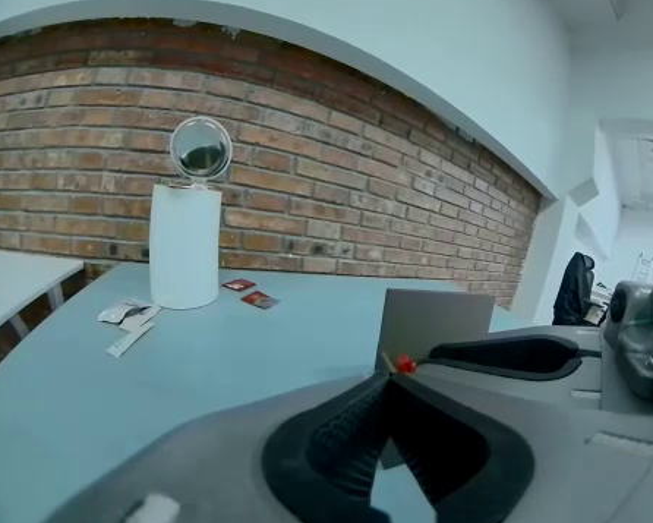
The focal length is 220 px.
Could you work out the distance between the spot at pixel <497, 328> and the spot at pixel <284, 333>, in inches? 20.6 inches
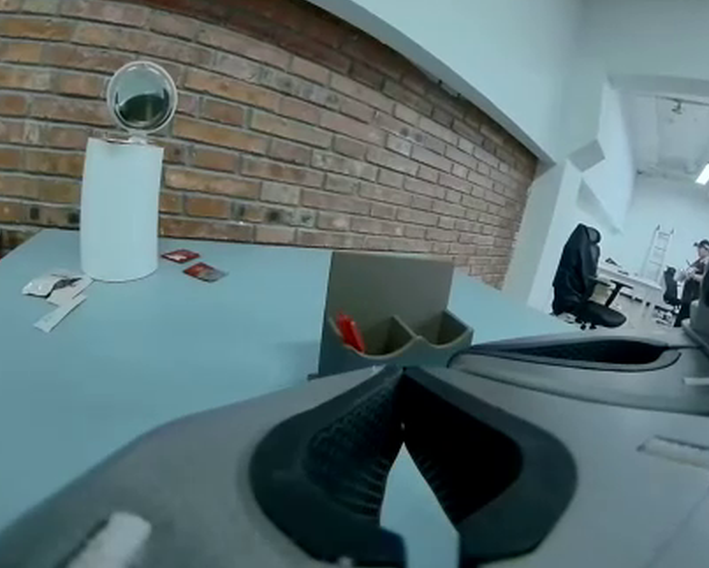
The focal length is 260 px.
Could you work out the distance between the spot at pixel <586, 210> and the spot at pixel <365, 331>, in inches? 126.0 inches
